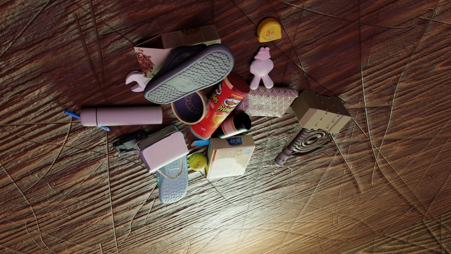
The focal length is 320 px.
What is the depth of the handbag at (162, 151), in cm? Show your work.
Edge pixels: (139, 158), (183, 135)
Actual size across the view ≈ 16.2 cm
Apparent size = √((183 − 139)² + (158 − 135)²) = 50 px
Depth = focal length × actual size / apparent size = 320 × 16.2 / 50 = 103.7 cm
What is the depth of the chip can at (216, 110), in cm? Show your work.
Edge pixels: (242, 78), (193, 134)
Actual size across the view ≈ 22.6 cm
Apparent size = √((242 − 193)² + (134 − 78)²) = 74 px
Depth = focal length × actual size / apparent size = 320 × 22.6 / 74 = 97.7 cm
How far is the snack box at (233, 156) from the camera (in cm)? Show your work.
Edge pixels: (207, 150), (254, 150)
Actual size across the view ≈ 17.2 cm
Apparent size = 254 − 207 = 47 px
Depth = focal length × actual size / apparent size = 320 × 17.2 / 47 = 117.1 cm
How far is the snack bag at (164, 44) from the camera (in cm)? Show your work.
Edge pixels: (138, 63), (215, 25)
Actual size across the view ≈ 21.7 cm
Apparent size = √((215 − 138)² + (63 − 25)²) = 86 px
Depth = focal length × actual size / apparent size = 320 × 21.7 / 86 = 80.7 cm
